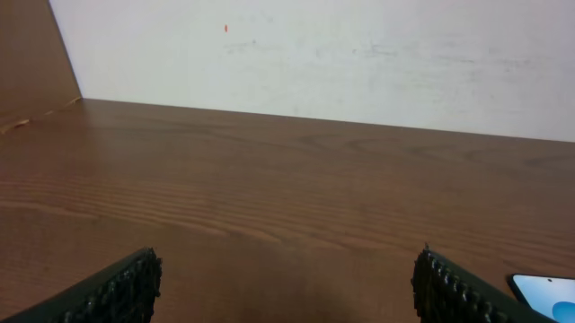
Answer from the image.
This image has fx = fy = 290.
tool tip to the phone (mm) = 309
